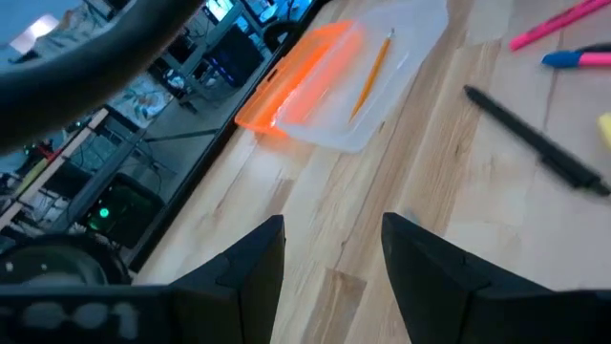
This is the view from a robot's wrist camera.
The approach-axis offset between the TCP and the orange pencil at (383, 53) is 32.8 cm.
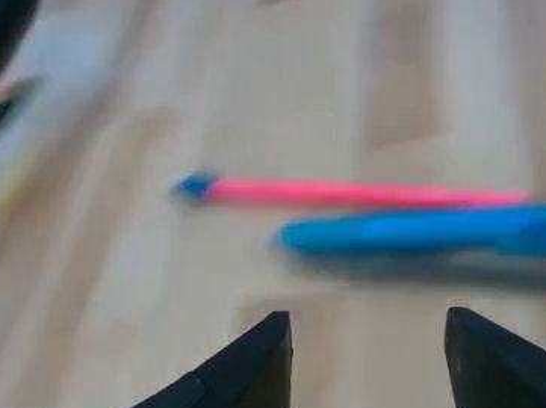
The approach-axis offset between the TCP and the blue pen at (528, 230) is 6.6 cm.
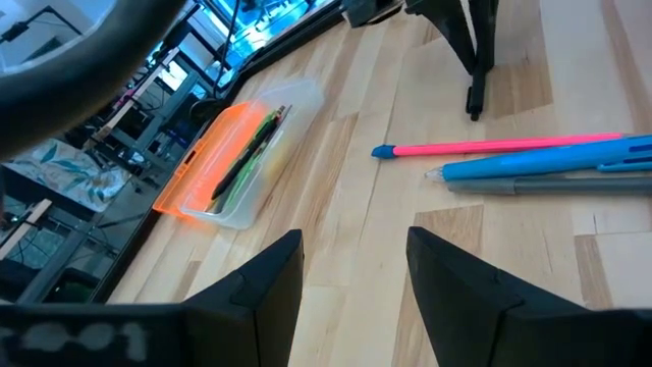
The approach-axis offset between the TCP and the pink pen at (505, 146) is 11.4 cm.
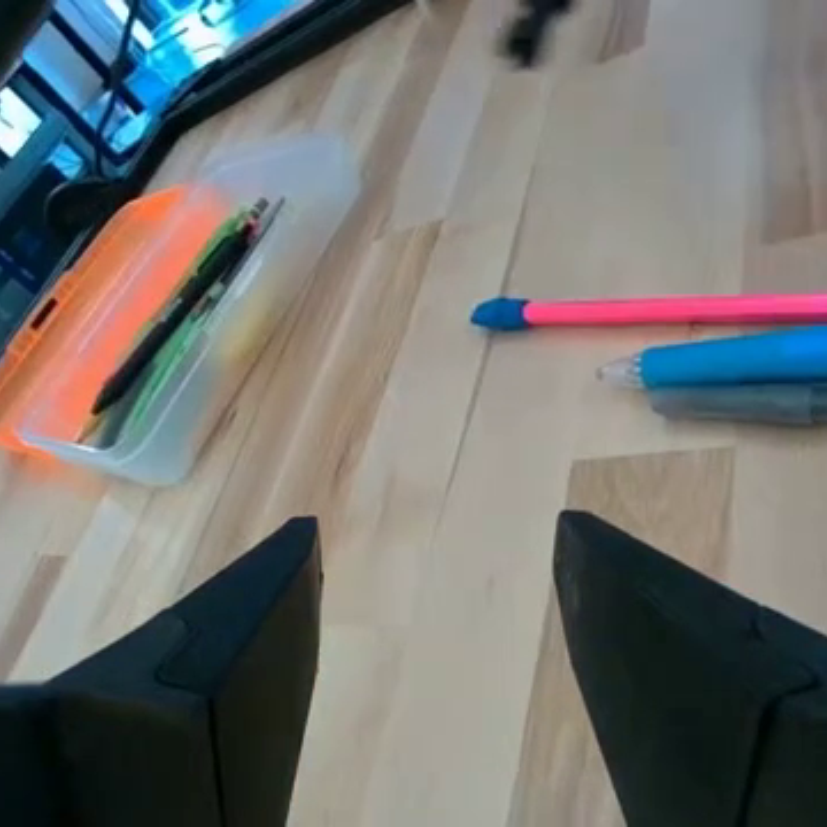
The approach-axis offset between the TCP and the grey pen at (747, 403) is 8.8 cm.
